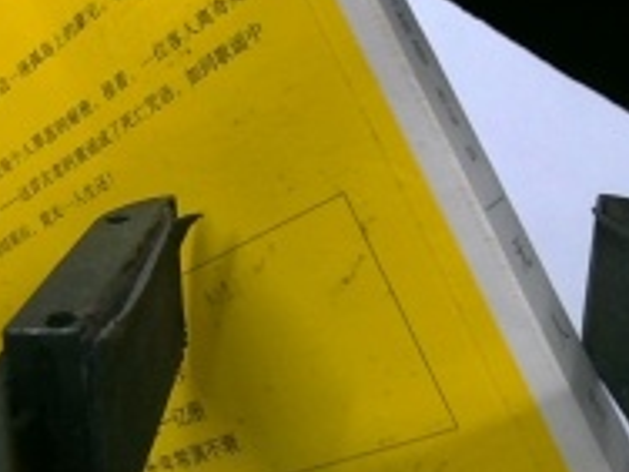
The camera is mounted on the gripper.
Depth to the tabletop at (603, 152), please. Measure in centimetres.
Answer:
35.0
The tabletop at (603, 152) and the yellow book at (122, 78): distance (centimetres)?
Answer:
30.7
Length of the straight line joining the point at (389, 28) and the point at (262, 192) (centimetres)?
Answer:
2.4
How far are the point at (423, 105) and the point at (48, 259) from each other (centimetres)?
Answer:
6.1
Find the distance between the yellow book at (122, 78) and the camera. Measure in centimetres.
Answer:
9.3
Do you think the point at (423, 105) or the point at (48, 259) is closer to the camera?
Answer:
point at (423, 105)
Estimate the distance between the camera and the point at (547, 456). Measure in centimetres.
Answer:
7.7
